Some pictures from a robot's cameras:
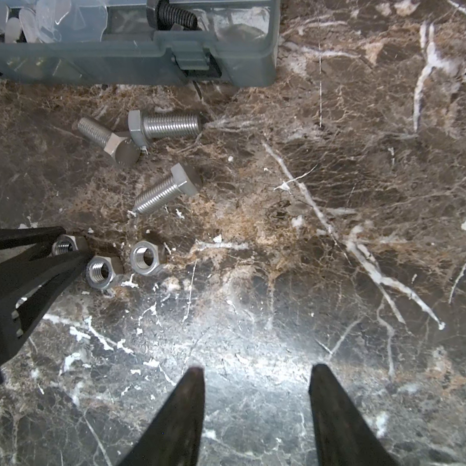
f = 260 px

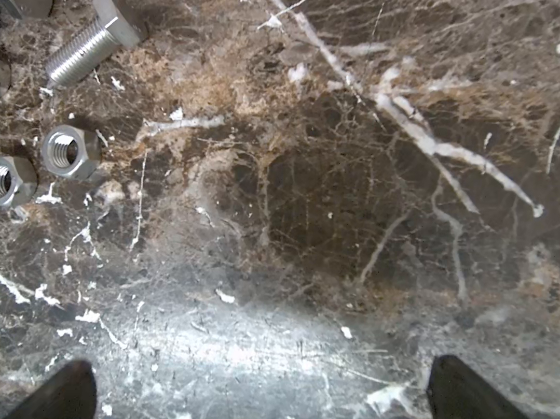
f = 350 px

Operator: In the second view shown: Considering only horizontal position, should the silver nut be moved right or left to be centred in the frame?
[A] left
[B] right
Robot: B
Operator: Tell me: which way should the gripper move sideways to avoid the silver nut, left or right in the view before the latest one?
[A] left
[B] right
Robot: B
